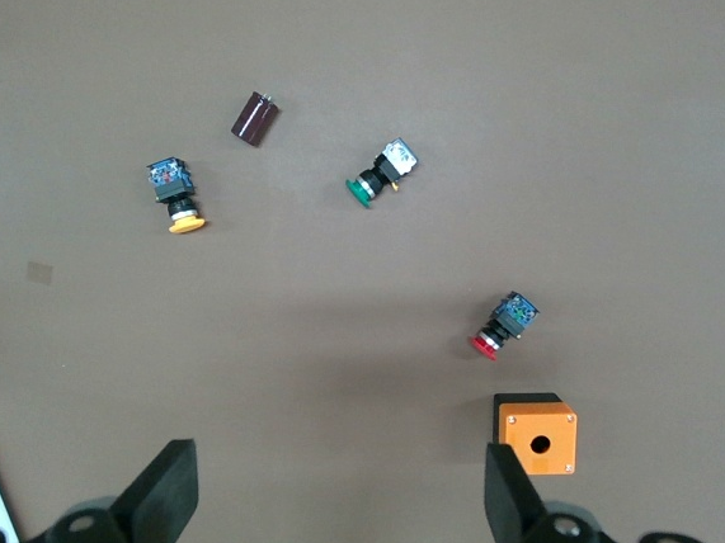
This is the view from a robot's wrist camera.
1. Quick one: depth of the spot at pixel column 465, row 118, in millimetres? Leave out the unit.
548
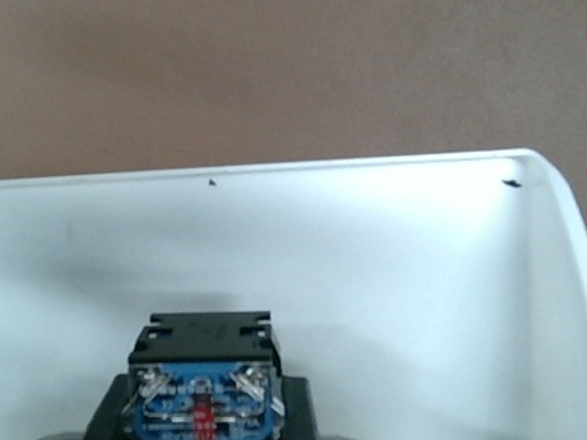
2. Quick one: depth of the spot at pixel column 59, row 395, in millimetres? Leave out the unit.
204
